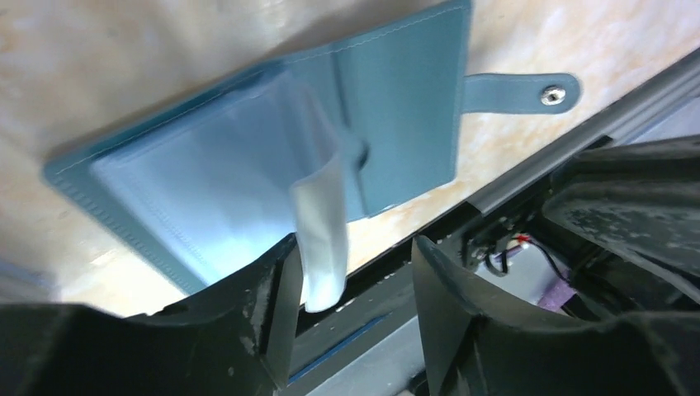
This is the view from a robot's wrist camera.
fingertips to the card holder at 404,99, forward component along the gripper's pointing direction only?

2.1 inches.

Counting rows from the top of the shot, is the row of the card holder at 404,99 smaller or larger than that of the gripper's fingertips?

The row number is smaller for the card holder at 404,99.

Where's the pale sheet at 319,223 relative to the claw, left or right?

Confirmed: left.

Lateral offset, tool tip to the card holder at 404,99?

Maybe 0.8 inches right.

